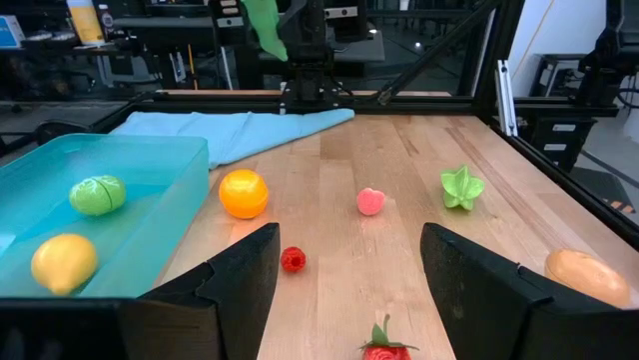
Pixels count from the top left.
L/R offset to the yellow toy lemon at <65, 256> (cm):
21.8 to the left
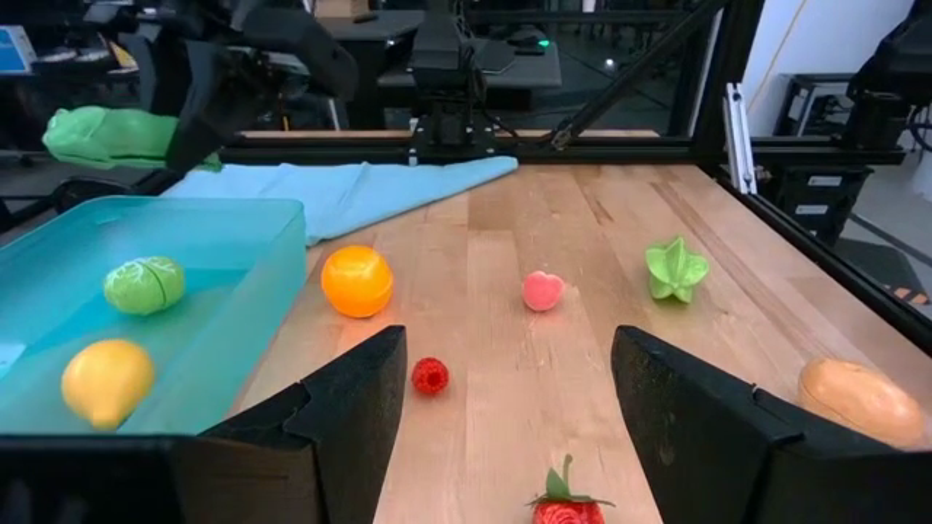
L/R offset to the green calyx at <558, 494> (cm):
3.0 to the right
